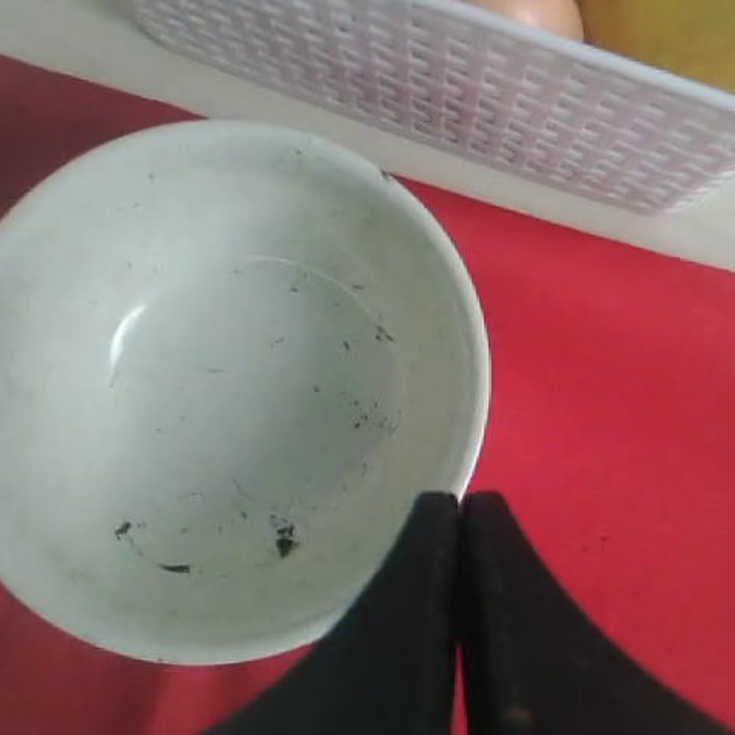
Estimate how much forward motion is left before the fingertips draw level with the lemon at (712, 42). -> 4.5 in
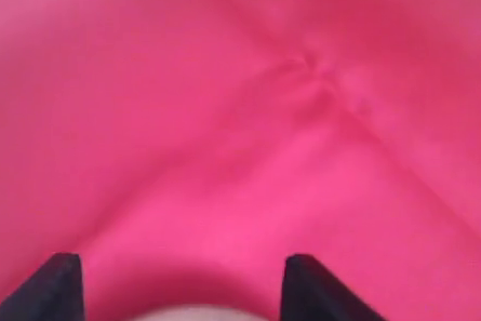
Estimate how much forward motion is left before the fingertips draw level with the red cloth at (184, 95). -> 7.8 in
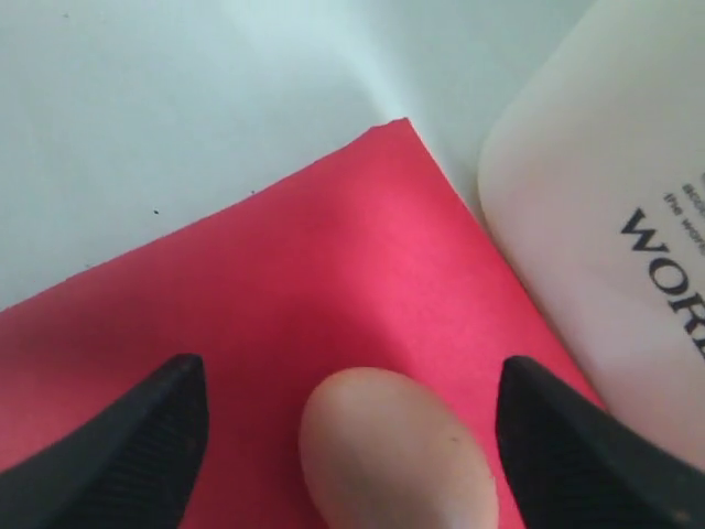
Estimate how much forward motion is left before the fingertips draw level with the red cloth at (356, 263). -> 2.1 in
